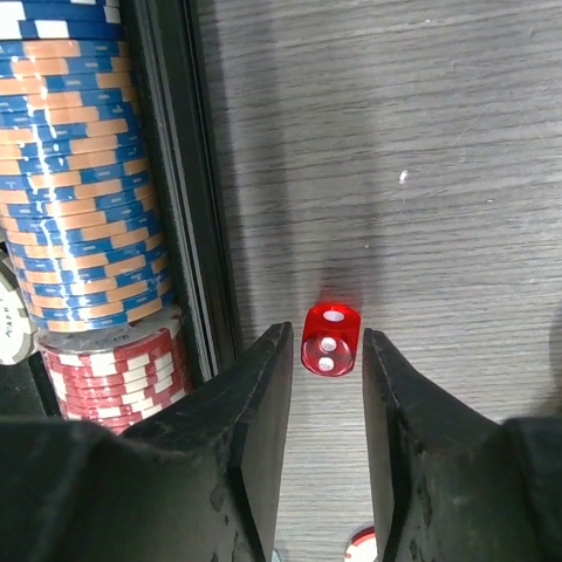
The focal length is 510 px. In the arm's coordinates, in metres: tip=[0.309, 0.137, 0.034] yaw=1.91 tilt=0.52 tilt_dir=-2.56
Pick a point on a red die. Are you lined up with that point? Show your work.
Red die: at (329, 337)
Going straight down, the gripper lands at: (323, 339)
Error right in the picture ≈ 0.002 m
Error up in the picture ≈ 0.000 m
Picture right, in the arm's axes = (cos(yaw), sin(yaw)) = (cos(1.91), sin(1.91)) = (-0.333, 0.943)
Picture up, in the arm's axes = (-sin(yaw), cos(yaw)) = (-0.943, -0.333)
Move = error right * picture right + error up * picture up = 0.002 * (-0.333, 0.943) + 0.000 * (-0.943, -0.333) = (-0.001, 0.002) m
Goal = tip + move = (0.309, 0.137) + (-0.001, 0.002) = (0.308, 0.139) m
Distance to move = sqrt((-0.001)^2 + 0.002^2) = 0.002 m
Lined up (within 0.02 m)? 0.002 < 0.02, so yes
